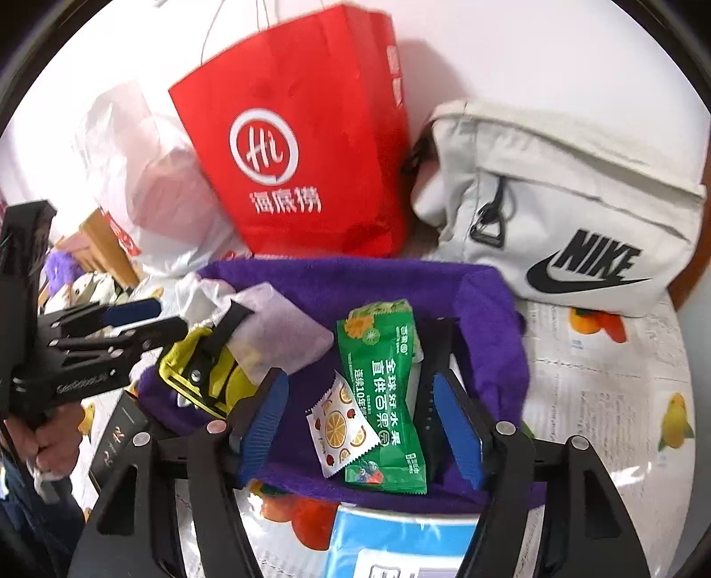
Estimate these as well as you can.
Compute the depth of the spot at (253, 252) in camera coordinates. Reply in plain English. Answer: Looks like 0.379m.
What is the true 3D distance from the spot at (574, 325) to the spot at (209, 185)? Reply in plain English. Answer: About 0.507m, straight-line.
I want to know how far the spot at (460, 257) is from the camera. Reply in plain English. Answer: Maybe 0.249m.
